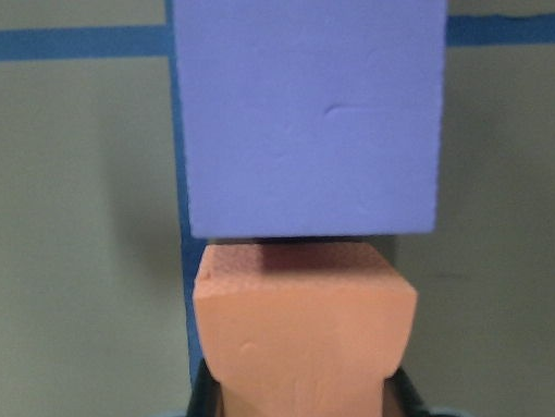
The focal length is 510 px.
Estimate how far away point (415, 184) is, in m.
0.119
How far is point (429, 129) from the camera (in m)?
0.116
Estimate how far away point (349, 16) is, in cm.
11.1
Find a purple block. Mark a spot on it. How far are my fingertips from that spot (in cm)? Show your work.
Where the fingertips would meet: at (300, 383), depth: about 15.9 cm
Purple block: at (311, 97), depth: about 11.5 cm
Ahead = object depth - fingertip depth = 11.5 - 15.9 = -4.4 cm
Right of the fingertips: about -0.1 cm
Down from the fingertips: about -7.5 cm
Straight-line distance = sqrt(ahead^2 + right^2 + down^2) = sqrt((-4.4)^2 + (-0.1)^2 + (-7.5)^2) = 8.7 cm
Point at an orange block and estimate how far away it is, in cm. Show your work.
Location: (304, 323)
Edges: (214, 374), (394, 370)
Size in the image = sqrt((394 - 214)^2 + (374 - 370)^2) = 180 px
Real size: about 4.9 cm
Distance from the camera = focal length * real size / size in the image = 510 * 4.9 / 180 = 13.9 cm
